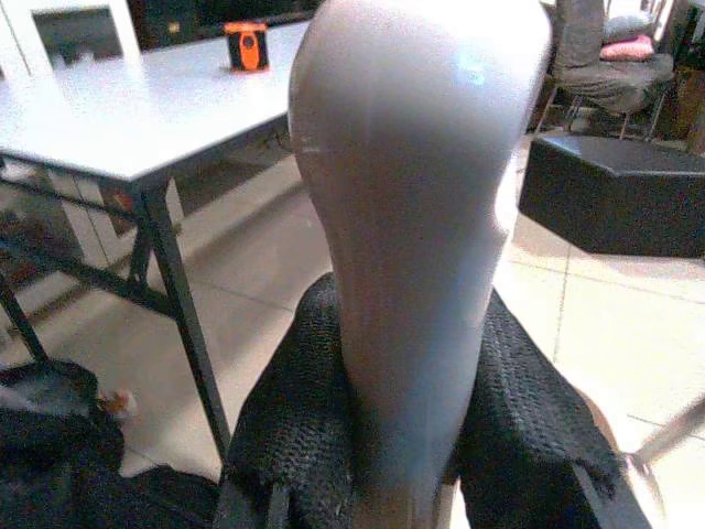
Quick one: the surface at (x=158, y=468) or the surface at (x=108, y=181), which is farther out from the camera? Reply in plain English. The surface at (x=158, y=468) sits farther back.
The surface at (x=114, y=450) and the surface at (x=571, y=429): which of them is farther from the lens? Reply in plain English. The more distant is the surface at (x=114, y=450).
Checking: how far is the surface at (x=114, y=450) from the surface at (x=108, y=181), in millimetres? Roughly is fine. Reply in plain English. 627 mm or so.
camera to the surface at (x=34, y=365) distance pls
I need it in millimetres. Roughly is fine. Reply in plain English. Somewhere near 875 mm.
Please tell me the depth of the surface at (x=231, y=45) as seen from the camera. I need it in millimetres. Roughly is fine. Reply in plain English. Around 826 mm.
